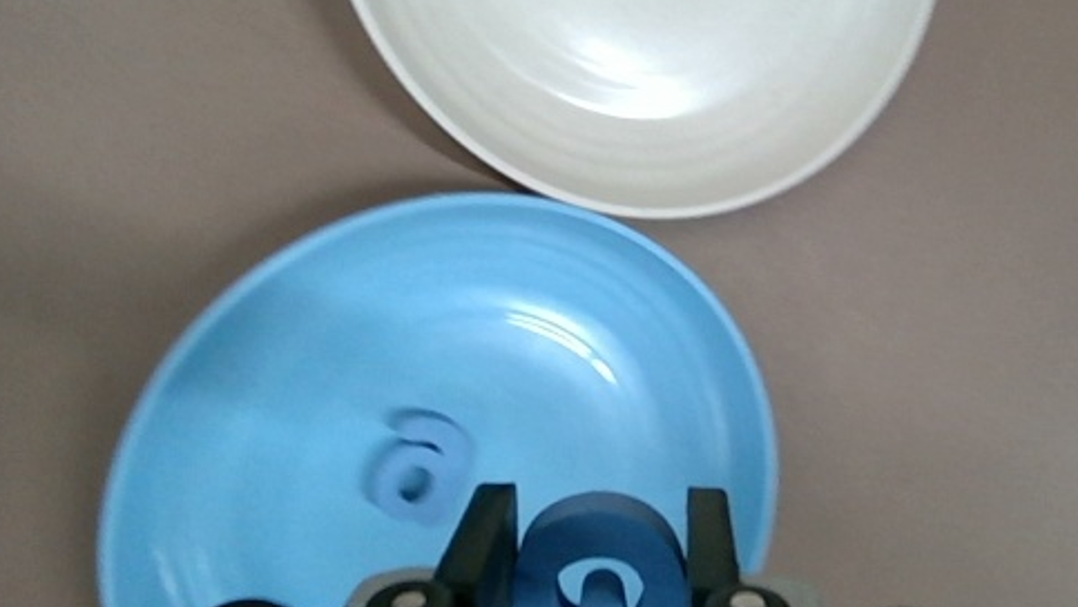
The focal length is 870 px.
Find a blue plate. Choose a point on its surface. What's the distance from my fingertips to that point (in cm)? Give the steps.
Where the fingertips would meet: pixel (599, 562), depth ≈ 16.4 cm
Blue plate: pixel (516, 331), depth ≈ 26.8 cm
Ahead = object depth - fingertip depth = 26.8 - 16.4 = 10.4 cm
Right of the fingertips ≈ -3.2 cm
Down from the fingertips ≈ -3.2 cm
Straight-line distance = √(ahead² + right² + down²) = √(10.4² + (-3.2)² + (-3.2)²) = 11.3 cm
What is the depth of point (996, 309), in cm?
34.6
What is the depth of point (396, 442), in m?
0.259
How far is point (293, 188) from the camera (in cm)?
24.7
